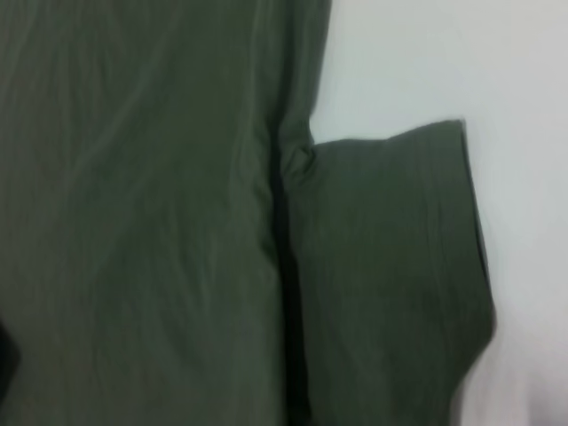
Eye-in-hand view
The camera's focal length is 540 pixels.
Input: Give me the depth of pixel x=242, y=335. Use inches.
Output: 11.4 in.
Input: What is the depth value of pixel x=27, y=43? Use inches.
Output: 19.2 in.
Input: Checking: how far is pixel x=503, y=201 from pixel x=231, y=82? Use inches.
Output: 6.8 in.
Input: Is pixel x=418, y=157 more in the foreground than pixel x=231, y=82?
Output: Yes.
